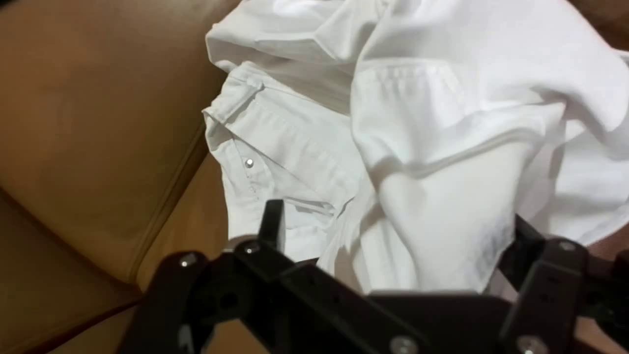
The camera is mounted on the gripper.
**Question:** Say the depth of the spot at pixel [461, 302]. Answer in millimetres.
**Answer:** 93 mm

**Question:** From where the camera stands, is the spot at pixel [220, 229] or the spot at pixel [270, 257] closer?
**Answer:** the spot at pixel [270, 257]

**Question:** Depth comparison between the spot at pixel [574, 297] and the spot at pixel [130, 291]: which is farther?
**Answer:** the spot at pixel [130, 291]

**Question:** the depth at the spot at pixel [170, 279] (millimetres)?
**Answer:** 99 mm

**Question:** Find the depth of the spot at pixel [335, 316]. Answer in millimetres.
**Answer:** 79 mm

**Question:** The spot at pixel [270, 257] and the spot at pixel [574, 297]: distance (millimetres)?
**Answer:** 80 mm

